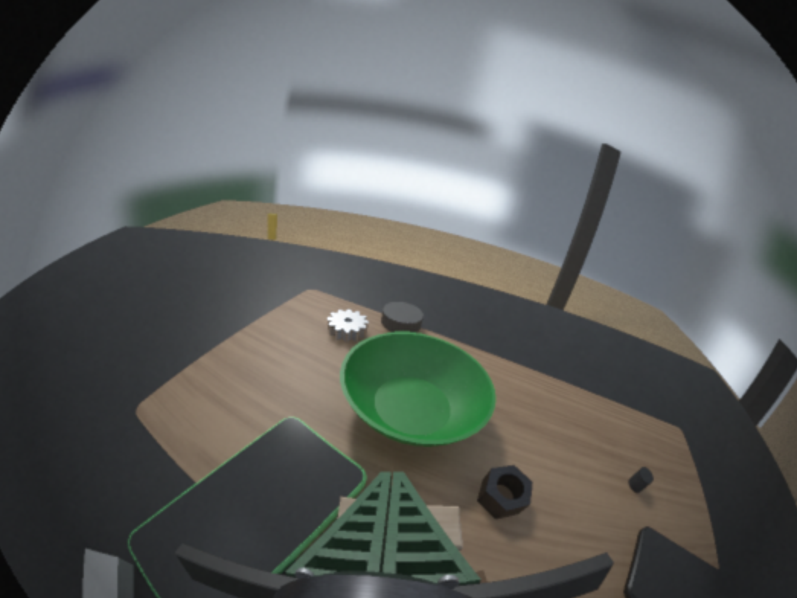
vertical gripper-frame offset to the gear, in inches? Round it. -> Around 2 in up, I think.
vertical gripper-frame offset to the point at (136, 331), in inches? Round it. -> Around 2 in up, I think.
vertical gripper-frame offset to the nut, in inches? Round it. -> Around 2 in down, I think.
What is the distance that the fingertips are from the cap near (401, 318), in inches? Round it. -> 8 in away.
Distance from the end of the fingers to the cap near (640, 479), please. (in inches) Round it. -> Something like 9 in.
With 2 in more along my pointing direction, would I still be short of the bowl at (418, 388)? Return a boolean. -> true
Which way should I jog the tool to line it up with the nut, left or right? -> Right, no doubt.
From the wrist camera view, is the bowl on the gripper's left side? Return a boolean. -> false
